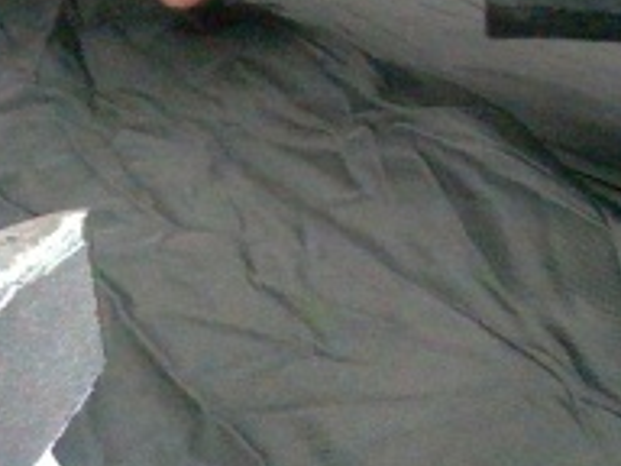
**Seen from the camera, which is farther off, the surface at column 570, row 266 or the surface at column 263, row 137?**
My answer is the surface at column 263, row 137.

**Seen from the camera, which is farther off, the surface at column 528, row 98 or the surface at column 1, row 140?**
My answer is the surface at column 528, row 98.

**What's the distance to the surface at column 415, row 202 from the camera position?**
23cm from the camera.

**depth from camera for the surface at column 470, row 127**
Roughly 25cm.

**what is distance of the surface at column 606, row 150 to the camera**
Around 25cm.

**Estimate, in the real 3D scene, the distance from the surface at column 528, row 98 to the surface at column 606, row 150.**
~4cm

